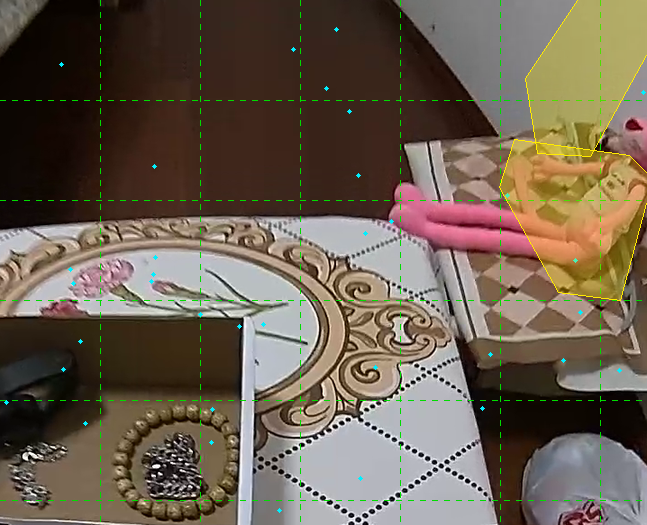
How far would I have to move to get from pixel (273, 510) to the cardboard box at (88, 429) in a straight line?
Roughly 124 millimeters.
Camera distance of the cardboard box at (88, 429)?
Roughly 305 millimeters.
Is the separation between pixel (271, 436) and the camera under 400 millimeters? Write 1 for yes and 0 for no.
1
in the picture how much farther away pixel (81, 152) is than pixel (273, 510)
Roughly 978 millimeters.
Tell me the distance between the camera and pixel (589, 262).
Roughly 788 millimeters.
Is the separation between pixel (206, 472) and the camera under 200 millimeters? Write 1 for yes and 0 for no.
0
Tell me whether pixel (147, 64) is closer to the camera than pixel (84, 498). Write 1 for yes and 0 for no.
0
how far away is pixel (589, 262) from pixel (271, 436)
Roughly 653 millimeters.
